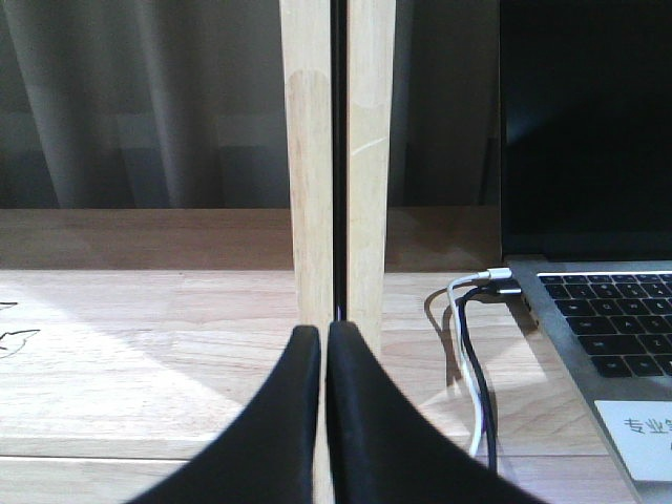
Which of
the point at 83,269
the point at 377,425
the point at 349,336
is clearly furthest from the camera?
the point at 83,269

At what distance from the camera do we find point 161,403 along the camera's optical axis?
0.316m

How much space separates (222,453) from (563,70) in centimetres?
43.6

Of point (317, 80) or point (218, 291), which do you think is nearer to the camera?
point (317, 80)

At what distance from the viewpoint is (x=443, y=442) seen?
72mm

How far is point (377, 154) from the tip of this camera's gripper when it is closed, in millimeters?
118

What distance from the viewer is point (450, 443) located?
72 millimetres

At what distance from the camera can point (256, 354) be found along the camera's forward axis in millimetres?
352

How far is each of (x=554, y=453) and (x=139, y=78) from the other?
21.50 inches

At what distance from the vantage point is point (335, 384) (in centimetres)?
9.2

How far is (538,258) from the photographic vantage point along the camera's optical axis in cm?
42.9

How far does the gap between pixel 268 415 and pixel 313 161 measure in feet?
0.478

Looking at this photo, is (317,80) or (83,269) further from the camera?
(83,269)

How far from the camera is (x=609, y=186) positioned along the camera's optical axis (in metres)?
0.429

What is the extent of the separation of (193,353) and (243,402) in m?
0.059

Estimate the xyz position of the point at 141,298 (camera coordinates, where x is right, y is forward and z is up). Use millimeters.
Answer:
(-144, 411, -55)

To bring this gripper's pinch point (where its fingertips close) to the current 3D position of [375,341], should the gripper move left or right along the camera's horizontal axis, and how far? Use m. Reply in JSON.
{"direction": "right", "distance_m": 0.026}

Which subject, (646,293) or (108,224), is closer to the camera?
(646,293)

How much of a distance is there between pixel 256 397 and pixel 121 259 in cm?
41.7

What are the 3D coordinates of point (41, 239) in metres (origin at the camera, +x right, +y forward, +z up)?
(-0.272, 0.505, -0.010)

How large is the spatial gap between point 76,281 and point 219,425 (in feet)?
0.690

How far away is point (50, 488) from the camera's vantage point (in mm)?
284

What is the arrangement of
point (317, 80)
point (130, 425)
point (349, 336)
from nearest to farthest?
point (349, 336), point (317, 80), point (130, 425)

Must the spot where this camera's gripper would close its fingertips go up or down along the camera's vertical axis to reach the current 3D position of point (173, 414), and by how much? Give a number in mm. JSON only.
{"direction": "down", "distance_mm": 79}

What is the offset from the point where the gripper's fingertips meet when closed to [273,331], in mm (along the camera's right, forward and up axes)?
(-37, 253, -43)

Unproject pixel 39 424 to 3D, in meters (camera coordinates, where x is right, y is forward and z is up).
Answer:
(-0.165, 0.304, -0.114)

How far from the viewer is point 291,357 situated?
3.89 inches
